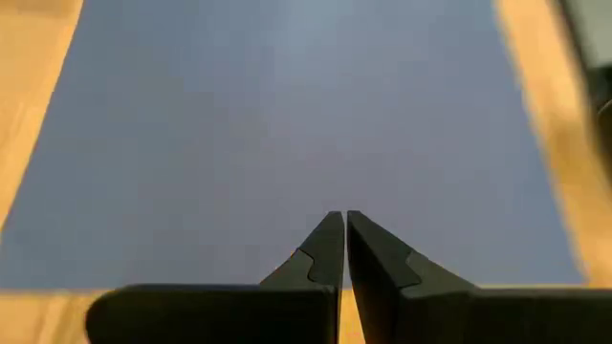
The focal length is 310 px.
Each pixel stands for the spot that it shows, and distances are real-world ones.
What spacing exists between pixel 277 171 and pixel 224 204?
0.116 ft

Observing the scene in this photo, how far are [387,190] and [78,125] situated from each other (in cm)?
18.1

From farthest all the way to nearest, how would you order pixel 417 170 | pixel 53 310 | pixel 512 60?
1. pixel 512 60
2. pixel 417 170
3. pixel 53 310

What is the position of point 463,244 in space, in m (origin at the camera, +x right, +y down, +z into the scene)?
(0.091, 0.040, 0.181)

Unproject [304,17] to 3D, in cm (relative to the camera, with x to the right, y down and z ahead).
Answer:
(-0.3, -11.6, 22.7)

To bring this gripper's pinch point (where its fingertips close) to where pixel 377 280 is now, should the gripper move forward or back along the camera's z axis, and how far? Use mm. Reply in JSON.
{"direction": "back", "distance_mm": 44}

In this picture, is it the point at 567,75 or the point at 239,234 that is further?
the point at 567,75

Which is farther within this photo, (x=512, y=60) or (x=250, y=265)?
(x=512, y=60)

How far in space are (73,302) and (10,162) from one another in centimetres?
8.2

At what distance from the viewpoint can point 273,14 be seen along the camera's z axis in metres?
0.223

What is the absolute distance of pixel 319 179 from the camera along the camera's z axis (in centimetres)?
18.2

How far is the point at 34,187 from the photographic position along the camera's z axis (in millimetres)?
156

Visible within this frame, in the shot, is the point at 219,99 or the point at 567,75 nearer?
the point at 219,99

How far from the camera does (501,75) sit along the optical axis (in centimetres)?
23.6

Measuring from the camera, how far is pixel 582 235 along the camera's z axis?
19.6 cm

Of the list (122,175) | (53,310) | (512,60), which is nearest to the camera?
(53,310)

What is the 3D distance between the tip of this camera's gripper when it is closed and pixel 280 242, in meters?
0.063

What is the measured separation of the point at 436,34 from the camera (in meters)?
0.242

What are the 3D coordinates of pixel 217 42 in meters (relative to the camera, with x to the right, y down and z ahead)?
(-0.061, -0.089, 0.207)

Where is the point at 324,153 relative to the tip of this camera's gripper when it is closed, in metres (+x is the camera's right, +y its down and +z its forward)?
(0.000, -0.033, 0.079)

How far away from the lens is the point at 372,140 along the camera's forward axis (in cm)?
19.7

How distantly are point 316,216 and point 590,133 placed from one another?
219 mm

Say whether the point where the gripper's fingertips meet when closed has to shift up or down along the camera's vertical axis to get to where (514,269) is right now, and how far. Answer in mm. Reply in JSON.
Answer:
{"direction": "down", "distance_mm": 37}

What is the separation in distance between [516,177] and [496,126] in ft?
0.126

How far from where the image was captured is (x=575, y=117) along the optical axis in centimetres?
23.2

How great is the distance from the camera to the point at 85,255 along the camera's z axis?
0.487 feet
